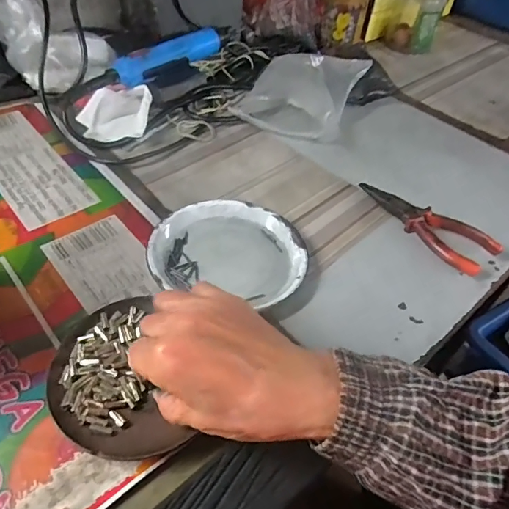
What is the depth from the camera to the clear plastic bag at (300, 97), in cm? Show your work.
Opposite edges: (229, 110), (371, 61)
Actual size parallel to the image plane: about 19.7 cm
Size in the image = sqrt((371 - 229)^2 + (110 - 61)^2) = 150 px
Focal length: about 440 px
Depth = focal length * actual size / size in the image = 440 * 19.7 / 150 = 57.8 cm
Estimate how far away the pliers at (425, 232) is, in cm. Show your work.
Opposite edges: (359, 184), (503, 249)
Actual size parallel to the image plane: about 15.8 cm
Size in the image = sqrt((503 - 359)^2 + (249 - 184)^2) = 158 px
Depth = focal length * actual size / size in the image = 440 * 15.8 / 158 = 44.0 cm
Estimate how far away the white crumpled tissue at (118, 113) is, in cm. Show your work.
Opposite edges: (75, 117), (148, 117)
Actual size parallel to the image plane: about 8.5 cm
Size in the image = 148 - 75 = 73 px
Depth = focal length * actual size / size in the image = 440 * 8.5 / 73 = 51.2 cm
